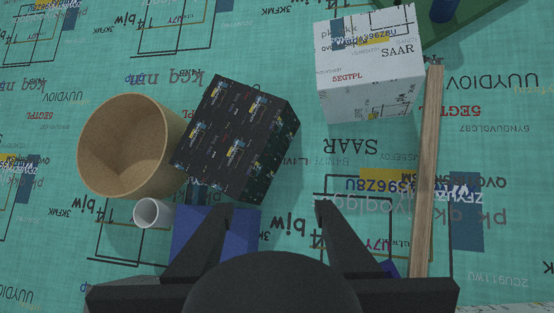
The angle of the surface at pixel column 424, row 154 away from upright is 90 deg.
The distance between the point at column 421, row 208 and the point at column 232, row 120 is 0.221m.
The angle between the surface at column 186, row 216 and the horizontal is 0 deg.
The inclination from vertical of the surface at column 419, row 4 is 90 deg.
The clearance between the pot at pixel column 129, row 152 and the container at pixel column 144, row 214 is 0.007m.
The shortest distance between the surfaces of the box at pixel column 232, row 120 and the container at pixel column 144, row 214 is 0.049m.
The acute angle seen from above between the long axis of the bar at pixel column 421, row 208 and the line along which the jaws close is 78 deg.
